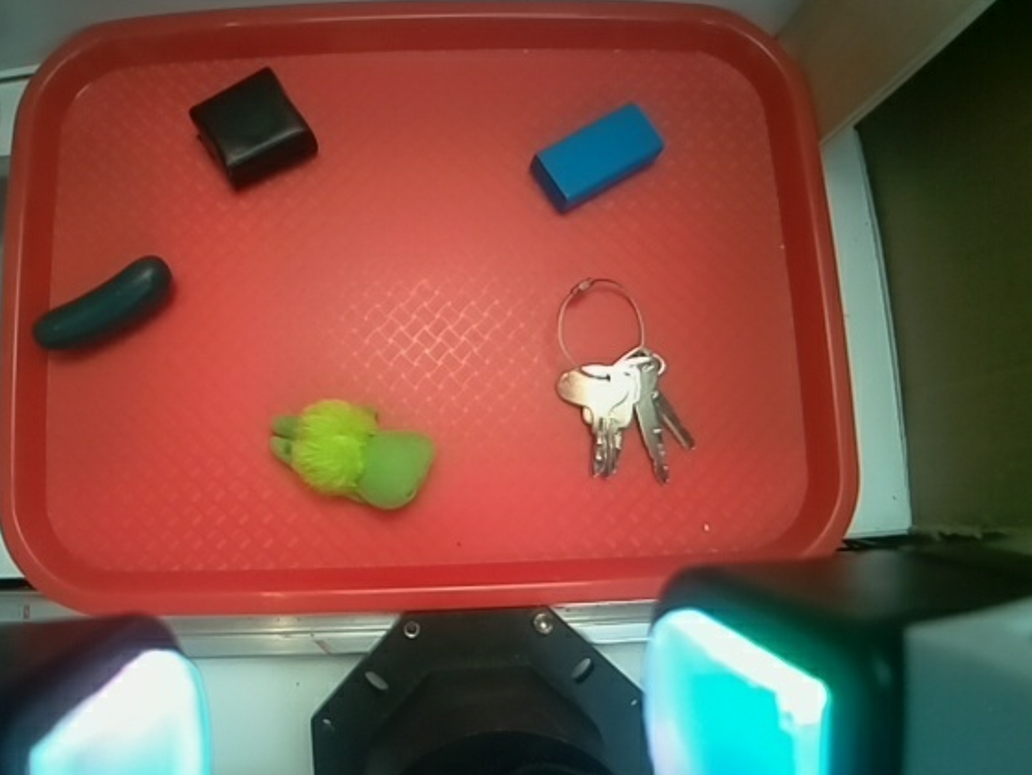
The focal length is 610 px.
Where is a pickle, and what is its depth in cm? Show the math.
Position in the image: (104, 304)
Opposite edges: (93, 289), (118, 332)
Size in pixels = sqrt((118 - 93)**2 + (332 - 289)**2) = 50 px
Real size ~ 2.2 cm
Depth = focal length * real size / size in pixels = 610 * 2.2 / 50 = 26.8 cm
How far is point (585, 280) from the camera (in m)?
0.301
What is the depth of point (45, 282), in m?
0.296
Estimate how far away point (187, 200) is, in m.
0.301
